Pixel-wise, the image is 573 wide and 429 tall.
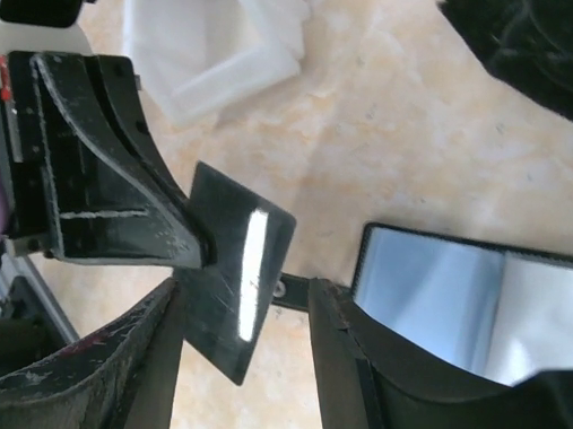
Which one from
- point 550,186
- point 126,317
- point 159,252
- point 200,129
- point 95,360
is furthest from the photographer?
point 200,129

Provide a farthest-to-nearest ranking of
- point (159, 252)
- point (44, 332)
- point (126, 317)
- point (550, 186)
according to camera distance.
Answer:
point (44, 332) → point (550, 186) → point (159, 252) → point (126, 317)

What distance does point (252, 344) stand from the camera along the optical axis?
20.3 centimetres

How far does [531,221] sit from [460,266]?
0.132ft

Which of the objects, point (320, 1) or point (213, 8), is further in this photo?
point (213, 8)

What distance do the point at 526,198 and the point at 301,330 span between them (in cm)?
15.4

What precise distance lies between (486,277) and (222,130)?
23.5cm

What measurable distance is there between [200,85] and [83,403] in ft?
1.039

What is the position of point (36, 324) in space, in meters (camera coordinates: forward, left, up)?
(0.505, 0.267, -0.118)

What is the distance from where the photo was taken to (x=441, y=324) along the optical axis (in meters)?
0.251

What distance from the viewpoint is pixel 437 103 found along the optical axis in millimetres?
285

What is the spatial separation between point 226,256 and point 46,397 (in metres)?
0.145

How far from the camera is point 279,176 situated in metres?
0.349

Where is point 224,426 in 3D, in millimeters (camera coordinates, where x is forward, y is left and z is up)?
(344, 45, -151)

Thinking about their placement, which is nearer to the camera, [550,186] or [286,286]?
[550,186]

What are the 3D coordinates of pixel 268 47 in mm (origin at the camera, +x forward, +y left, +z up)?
(313, 12, 106)

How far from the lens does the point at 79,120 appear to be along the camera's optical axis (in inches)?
8.50

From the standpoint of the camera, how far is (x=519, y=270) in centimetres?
23.3

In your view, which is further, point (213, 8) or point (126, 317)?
point (213, 8)

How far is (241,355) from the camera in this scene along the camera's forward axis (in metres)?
0.207

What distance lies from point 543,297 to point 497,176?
0.217 feet

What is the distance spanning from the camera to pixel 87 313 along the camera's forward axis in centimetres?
47.7

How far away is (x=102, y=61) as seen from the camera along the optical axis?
0.238m
